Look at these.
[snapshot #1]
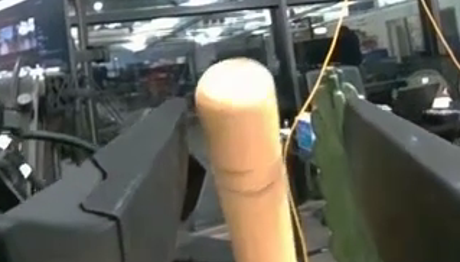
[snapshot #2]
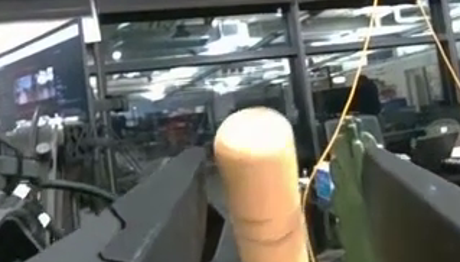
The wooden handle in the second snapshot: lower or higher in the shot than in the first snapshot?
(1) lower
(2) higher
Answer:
1
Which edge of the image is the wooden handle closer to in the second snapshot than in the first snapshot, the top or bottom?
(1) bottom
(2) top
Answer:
1
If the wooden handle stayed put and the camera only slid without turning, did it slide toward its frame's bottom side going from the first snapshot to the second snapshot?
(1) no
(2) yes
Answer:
1
